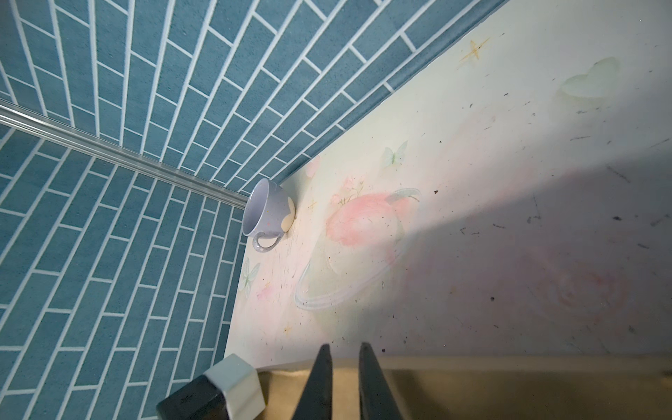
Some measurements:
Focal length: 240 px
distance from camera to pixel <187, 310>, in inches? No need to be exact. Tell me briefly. Pixel <187, 310> is at a depth of 24 inches.
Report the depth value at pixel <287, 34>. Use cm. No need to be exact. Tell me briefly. The distance between the lens and pixel <287, 34> is 35 centimeters.
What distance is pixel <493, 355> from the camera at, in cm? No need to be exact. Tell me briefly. Looking through the camera, pixel <493, 355> is about 19 centimeters away.
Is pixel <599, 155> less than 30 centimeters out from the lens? Yes
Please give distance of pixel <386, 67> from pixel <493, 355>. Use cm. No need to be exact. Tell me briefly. The 3D distance between pixel <386, 67> and pixel <493, 355> comes to 39 centimeters.
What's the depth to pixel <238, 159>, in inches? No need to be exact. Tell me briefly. The range from the camera to pixel <238, 159> is 24 inches.
